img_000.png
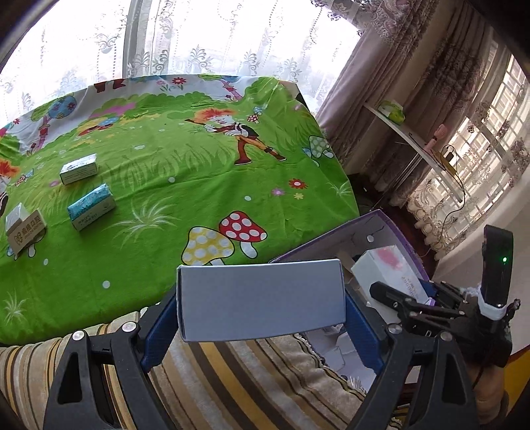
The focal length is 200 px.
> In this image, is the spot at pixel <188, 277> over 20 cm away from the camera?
No
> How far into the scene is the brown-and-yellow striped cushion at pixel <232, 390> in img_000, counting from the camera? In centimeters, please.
10 cm
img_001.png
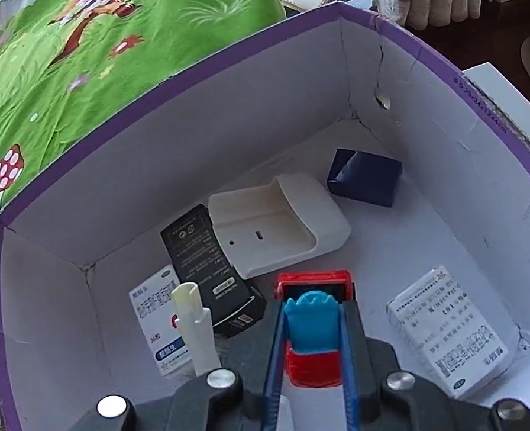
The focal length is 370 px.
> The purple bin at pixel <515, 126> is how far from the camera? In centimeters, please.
13 cm
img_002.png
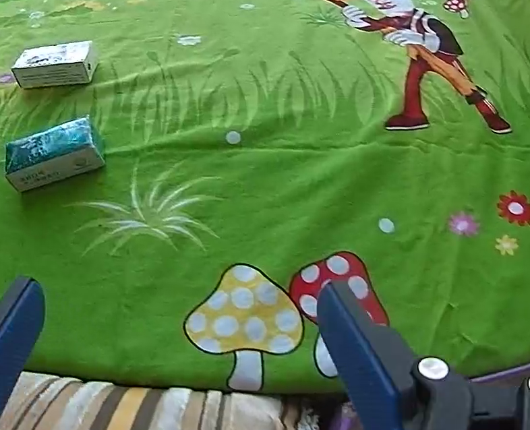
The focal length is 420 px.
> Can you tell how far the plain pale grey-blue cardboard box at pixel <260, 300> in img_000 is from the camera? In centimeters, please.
9 cm
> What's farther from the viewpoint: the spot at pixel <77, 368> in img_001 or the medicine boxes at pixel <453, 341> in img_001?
The spot at pixel <77, 368> in img_001
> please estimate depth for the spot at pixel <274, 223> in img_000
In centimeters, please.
29 cm
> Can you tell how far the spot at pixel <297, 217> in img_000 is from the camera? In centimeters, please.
31 cm
